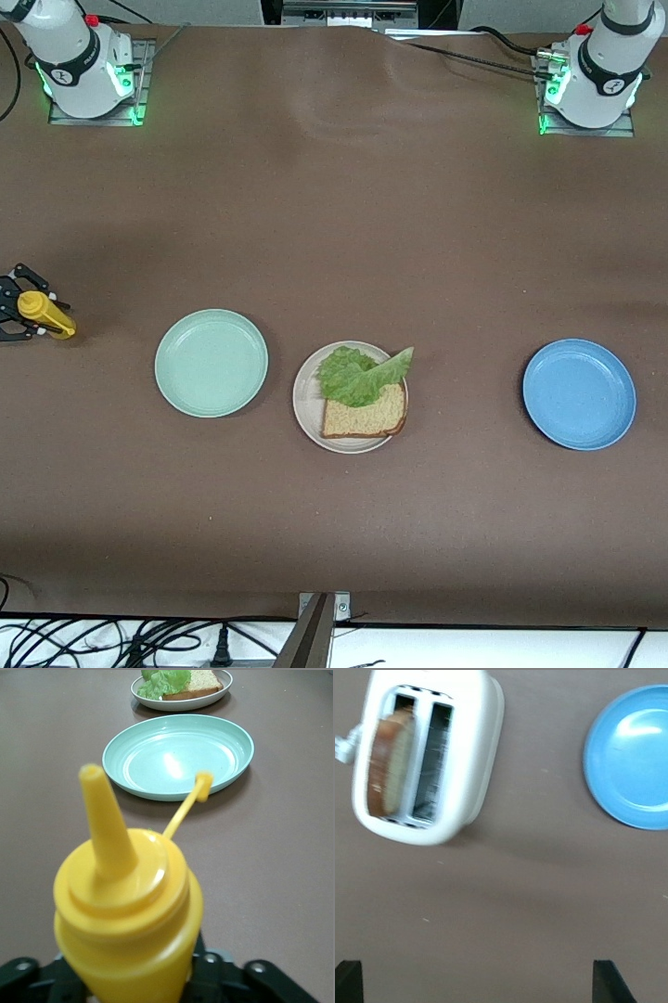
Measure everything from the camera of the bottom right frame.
fingertips to the toaster @ (470, 705) (inches):
12.1
